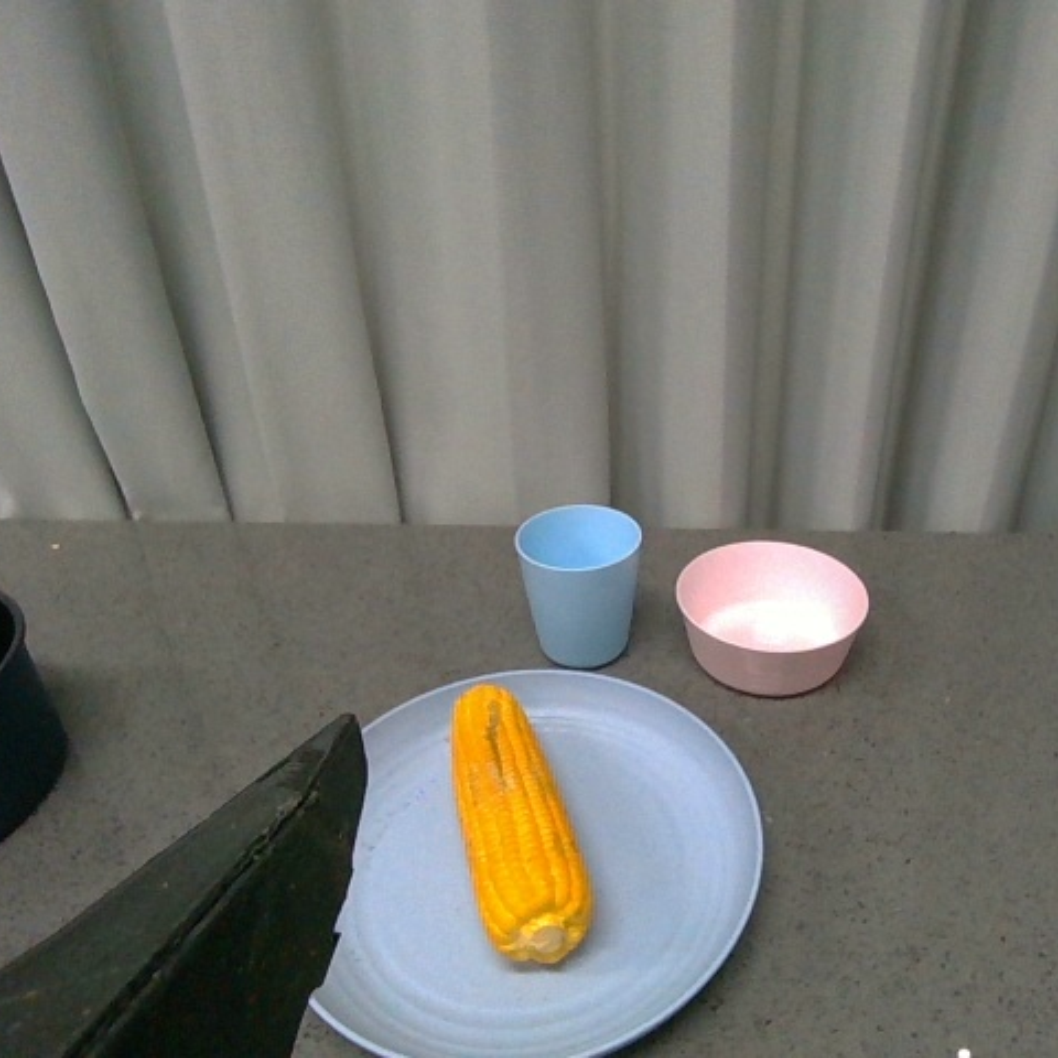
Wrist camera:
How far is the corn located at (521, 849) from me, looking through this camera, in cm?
The depth is 37.1 centimetres.
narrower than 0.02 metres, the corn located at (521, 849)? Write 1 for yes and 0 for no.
0
